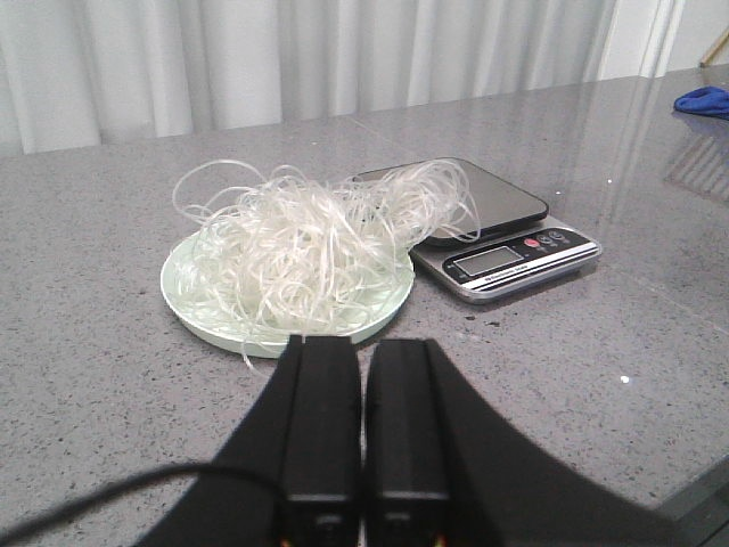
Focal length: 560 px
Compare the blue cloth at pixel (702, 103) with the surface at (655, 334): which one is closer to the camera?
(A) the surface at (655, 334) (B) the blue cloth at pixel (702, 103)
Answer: A
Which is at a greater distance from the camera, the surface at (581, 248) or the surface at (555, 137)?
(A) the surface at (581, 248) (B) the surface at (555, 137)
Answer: B
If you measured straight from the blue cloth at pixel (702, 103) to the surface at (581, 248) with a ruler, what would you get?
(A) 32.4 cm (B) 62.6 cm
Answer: B
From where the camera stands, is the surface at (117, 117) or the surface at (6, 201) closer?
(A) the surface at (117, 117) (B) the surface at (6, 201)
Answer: B
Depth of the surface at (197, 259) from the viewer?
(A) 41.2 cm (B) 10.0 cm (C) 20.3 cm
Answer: A
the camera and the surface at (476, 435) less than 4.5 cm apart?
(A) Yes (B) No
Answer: B
